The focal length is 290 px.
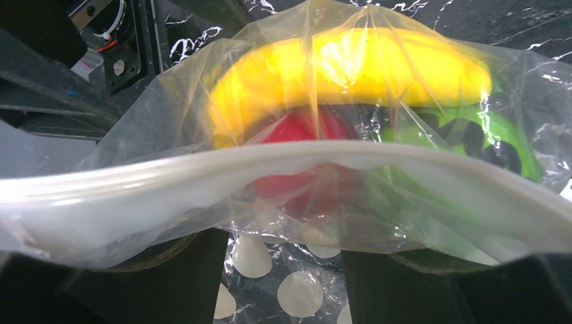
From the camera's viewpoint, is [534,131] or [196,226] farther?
[534,131]

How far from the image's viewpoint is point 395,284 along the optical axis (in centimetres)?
7.0

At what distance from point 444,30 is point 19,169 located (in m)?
0.64

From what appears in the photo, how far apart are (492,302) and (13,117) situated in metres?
0.20

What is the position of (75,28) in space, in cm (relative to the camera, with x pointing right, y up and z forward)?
(-12.0, 7.8, 16.5)

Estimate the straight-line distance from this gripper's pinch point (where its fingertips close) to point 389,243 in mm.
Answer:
71

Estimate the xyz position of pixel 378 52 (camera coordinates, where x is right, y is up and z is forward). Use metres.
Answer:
(0.039, 0.047, 0.122)

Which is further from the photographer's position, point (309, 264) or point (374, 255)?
point (309, 264)

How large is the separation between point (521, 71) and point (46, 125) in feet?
0.88

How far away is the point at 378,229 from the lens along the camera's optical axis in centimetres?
10.0

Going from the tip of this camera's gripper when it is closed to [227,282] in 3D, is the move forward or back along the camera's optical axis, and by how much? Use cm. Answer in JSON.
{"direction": "forward", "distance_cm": 11.2}

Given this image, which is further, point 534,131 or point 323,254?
point 323,254

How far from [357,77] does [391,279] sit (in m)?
0.08

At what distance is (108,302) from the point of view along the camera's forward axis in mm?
52

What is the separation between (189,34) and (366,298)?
0.32m

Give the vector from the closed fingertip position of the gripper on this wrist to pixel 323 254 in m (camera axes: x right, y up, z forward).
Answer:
(0.030, -0.049, 0.073)

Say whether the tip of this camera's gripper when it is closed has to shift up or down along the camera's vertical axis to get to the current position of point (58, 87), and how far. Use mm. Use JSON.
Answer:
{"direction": "up", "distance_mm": 50}

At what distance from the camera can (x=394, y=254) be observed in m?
0.08

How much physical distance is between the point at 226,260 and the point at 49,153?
370mm

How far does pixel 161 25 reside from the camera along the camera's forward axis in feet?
1.12

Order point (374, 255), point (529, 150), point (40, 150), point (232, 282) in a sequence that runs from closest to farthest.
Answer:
1. point (374, 255)
2. point (529, 150)
3. point (232, 282)
4. point (40, 150)

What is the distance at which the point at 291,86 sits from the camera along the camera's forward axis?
12.7 cm

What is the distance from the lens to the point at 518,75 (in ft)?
0.57

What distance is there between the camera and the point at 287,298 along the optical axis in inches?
9.16

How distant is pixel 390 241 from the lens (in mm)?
88

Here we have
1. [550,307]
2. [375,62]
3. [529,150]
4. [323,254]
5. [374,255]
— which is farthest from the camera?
[323,254]

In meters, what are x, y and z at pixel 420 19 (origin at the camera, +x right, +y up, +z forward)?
(0.094, 0.102, 0.204)
